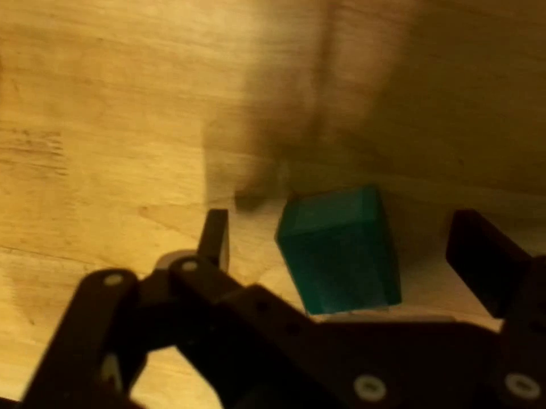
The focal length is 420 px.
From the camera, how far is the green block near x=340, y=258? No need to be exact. About 15cm
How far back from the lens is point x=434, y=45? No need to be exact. About 14cm
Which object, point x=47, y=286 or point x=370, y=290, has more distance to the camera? Point x=47, y=286
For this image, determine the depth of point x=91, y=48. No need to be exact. About 17cm
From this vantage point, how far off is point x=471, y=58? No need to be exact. About 14cm
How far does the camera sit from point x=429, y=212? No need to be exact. About 17cm
